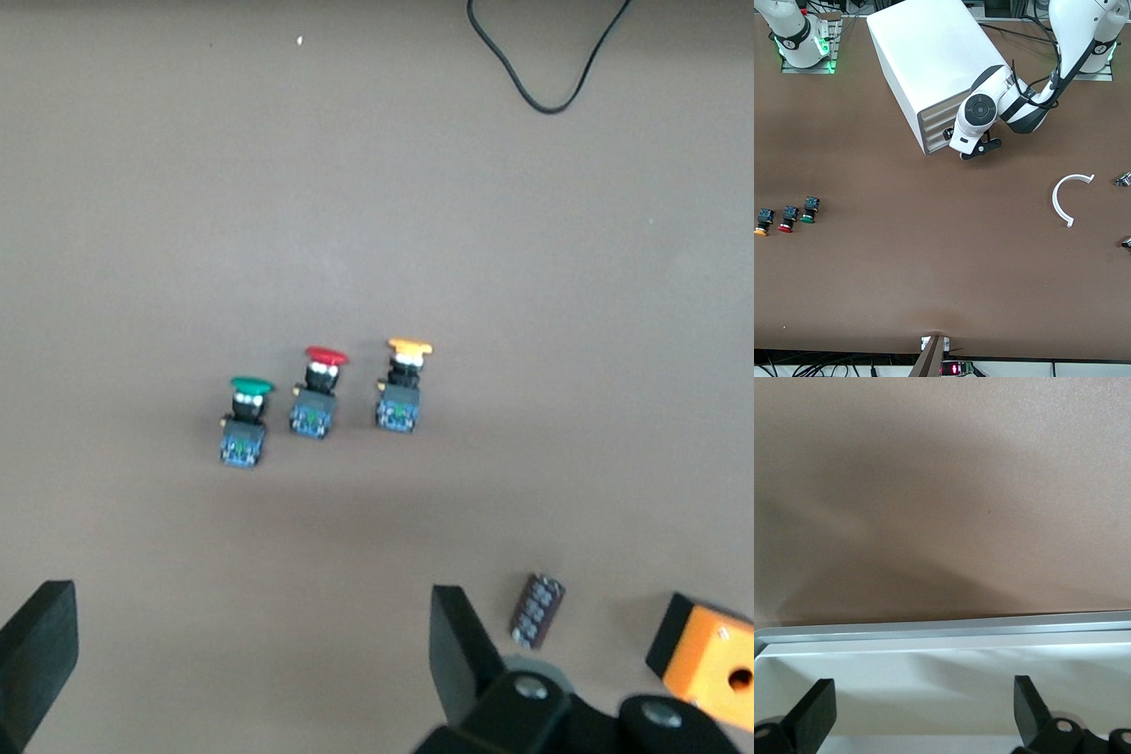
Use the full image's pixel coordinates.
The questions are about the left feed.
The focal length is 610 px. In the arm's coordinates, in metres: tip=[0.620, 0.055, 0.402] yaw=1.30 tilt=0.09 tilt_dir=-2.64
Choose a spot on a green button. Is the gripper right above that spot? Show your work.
Green button: at (244, 423)
Going straight down, the gripper lands at: (310, 424)
Error right in the picture ≈ -0.059 m
Error up in the picture ≈ 0.001 m
Picture right, in the arm's axes = (cos(yaw), sin(yaw)) = (cos(1.30), sin(1.30)) = (0.267, 0.964)
Picture up, in the arm's axes = (-sin(yaw), cos(yaw)) = (-0.964, 0.267)
Move = error right · picture right + error up · picture up = -0.059 · (0.267, 0.964) + 0.001 · (-0.964, 0.267) = (-0.017, -0.057) m
Goal = tip + move = (0.620, 0.055) + (-0.017, -0.057) = (0.603, -0.002) m
Distance to move = √((-0.017)² + (-0.057)²) = 0.059 m
Lined up (within 0.02 m)? 0.059 ≥ 0.02, so no
